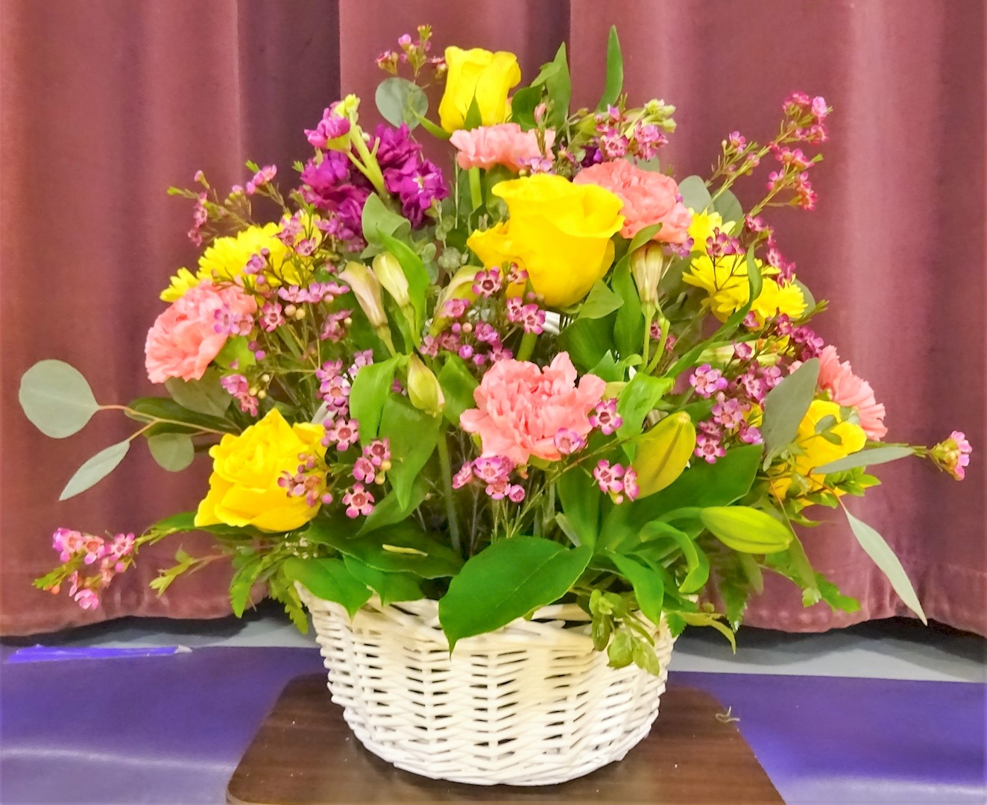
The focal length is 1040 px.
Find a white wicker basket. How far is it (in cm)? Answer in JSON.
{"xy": [486, 694], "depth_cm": 61.9}
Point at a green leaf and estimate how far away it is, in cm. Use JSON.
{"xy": [388, 546], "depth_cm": 59.3}
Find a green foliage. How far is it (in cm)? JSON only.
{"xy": [508, 584], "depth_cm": 55.2}
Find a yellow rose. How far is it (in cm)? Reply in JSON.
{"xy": [554, 235], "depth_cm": 54.9}
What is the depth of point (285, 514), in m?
0.574
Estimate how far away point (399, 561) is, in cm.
59.4
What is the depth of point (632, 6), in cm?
86.0
